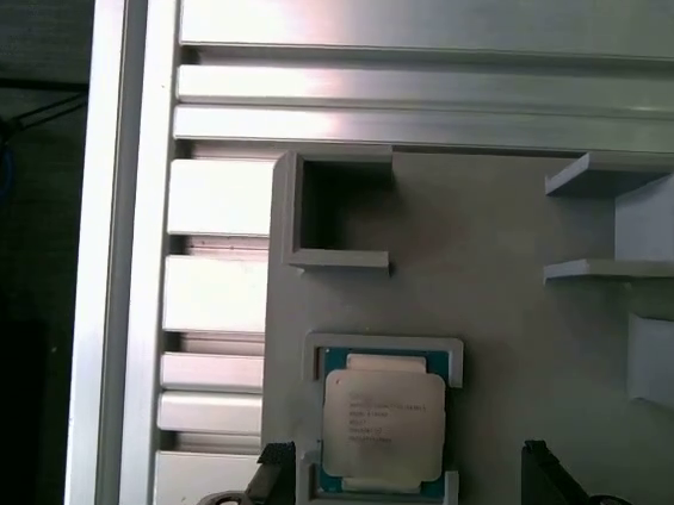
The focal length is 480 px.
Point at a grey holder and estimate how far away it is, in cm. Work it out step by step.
Position in the image: (648, 187)
Edges: (617, 154), (617, 275)
Size in pixels = 275 - 154 = 121 px
Physical size ≈ 3.8 cm
Depth = focal length · physical size / size in pixels = 480 · 3.8 / 121 = 15.1 cm
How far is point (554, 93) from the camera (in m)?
0.194
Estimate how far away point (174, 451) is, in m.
0.191
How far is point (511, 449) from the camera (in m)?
0.180
